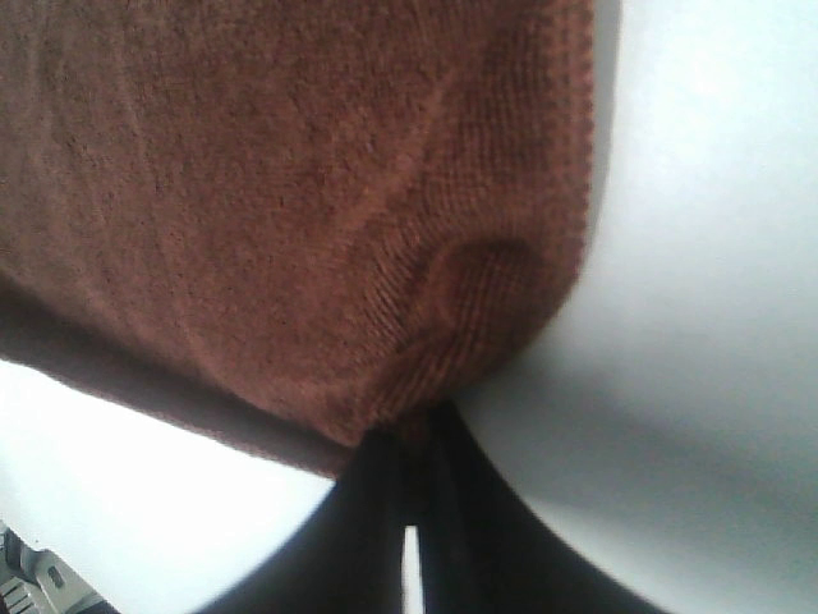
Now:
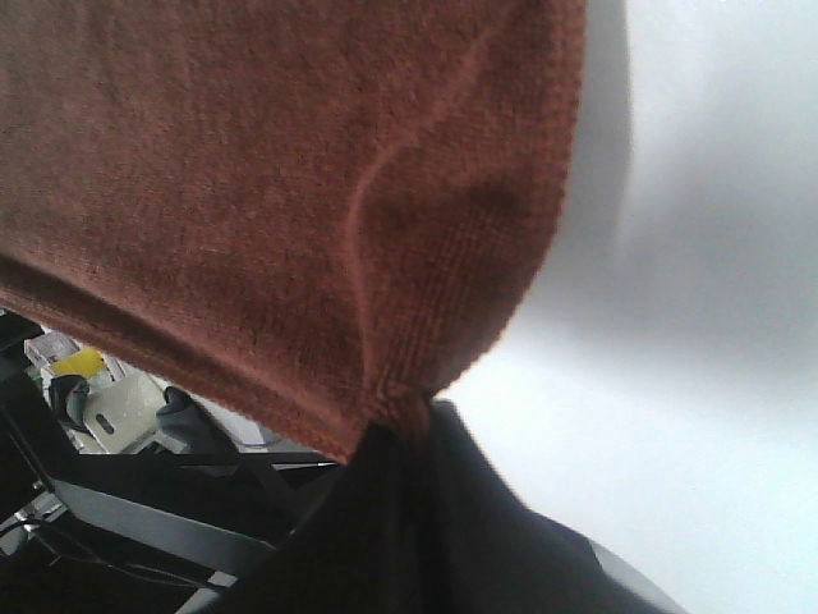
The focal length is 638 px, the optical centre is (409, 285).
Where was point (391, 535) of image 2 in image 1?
on the gripper
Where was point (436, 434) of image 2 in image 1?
on the gripper
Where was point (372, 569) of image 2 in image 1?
on the gripper
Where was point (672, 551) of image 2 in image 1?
out of view
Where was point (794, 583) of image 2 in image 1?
out of view
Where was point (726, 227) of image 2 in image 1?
out of view
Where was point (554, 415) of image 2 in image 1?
out of view
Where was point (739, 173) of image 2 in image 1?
out of view
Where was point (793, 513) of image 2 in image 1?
out of view
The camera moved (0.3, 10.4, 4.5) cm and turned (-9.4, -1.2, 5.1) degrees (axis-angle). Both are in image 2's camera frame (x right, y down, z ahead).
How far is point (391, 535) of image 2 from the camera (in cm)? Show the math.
Same point in image 1: it moves with the camera, so can't triangulate
Estimated depth ≈ 7.6 cm
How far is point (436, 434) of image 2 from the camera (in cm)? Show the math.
Same point in image 1: it moves with the camera, so can't triangulate
Estimated depth ≈ 10.2 cm
